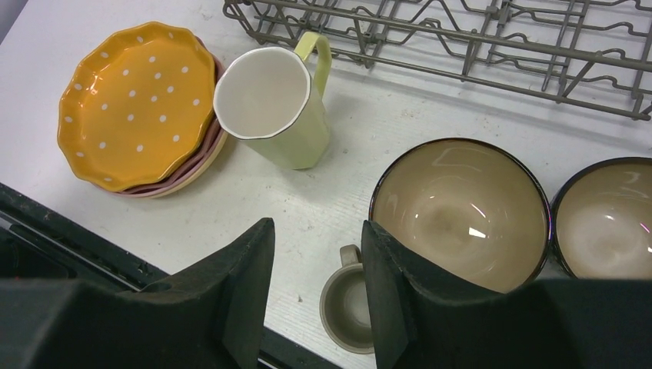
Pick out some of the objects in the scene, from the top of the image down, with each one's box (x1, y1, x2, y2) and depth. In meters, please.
metal dish rack: [223, 0, 652, 121]; 0.363 m
yellow polka dot plate: [58, 22, 215, 191]; 0.372 m
light green mug: [214, 32, 331, 169]; 0.297 m
pink plate: [118, 118, 221, 194]; 0.347 m
beige plate: [149, 131, 229, 198]; 0.361 m
brown glass bowl: [369, 138, 551, 293]; 0.295 m
brown glass bowl: [553, 158, 652, 279]; 0.271 m
gray mug: [320, 244, 374, 354]; 0.298 m

